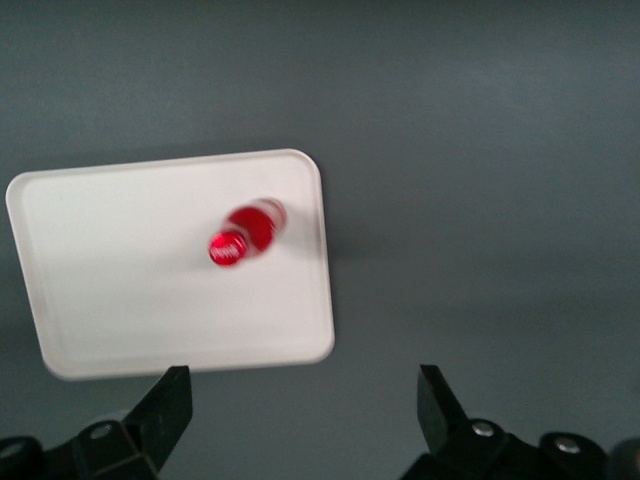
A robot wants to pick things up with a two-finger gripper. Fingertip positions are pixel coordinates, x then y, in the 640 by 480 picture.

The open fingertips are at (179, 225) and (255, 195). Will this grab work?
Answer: No

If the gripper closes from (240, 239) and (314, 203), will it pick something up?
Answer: No

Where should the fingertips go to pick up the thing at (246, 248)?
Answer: [[239, 198], [247, 283]]

